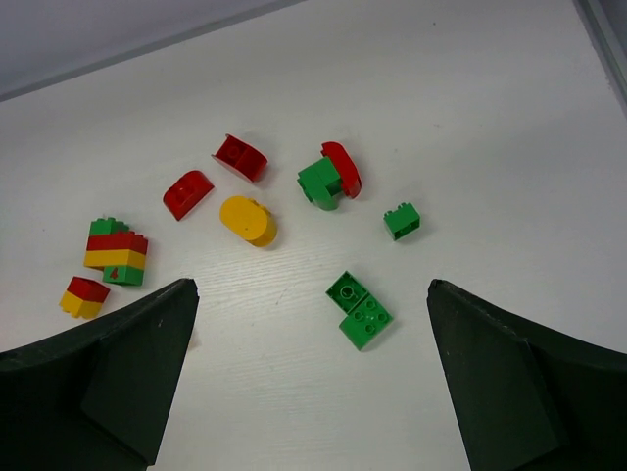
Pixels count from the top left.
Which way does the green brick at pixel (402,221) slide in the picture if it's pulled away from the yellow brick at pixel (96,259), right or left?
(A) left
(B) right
(B)
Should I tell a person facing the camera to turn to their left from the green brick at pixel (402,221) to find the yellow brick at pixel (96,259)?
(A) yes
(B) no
(B)
